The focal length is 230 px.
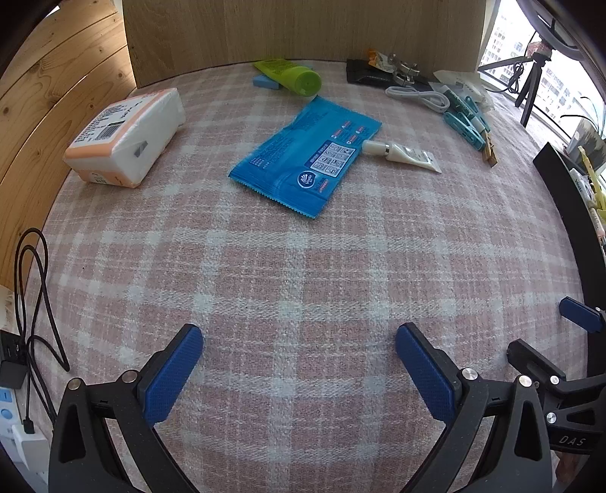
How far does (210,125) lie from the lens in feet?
0.529

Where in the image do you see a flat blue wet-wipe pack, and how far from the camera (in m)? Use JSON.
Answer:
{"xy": [303, 155], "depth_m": 0.141}

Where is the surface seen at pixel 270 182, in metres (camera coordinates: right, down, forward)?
(-0.017, -0.044, 0.133)

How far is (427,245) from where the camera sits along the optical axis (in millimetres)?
119

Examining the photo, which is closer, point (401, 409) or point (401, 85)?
point (401, 409)

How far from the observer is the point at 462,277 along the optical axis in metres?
0.111

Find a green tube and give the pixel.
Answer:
(291, 74)

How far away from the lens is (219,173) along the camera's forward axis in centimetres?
13.7

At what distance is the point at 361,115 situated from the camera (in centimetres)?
16.4

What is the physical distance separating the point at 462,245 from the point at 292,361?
11.9 cm

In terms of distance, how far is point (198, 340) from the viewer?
3.62 inches

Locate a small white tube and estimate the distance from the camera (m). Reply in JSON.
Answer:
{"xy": [401, 153], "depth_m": 0.144}

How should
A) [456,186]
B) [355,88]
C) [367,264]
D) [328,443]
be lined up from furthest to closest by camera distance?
[355,88] → [456,186] → [367,264] → [328,443]

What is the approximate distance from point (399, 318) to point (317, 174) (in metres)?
0.094

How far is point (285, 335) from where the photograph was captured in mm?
100

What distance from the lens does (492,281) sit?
0.109 meters

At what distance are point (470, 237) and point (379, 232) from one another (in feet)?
0.223

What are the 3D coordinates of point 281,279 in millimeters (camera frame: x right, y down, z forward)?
(-9, 11, 110)

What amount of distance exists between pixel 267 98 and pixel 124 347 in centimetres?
22.0

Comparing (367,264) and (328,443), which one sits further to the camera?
(367,264)
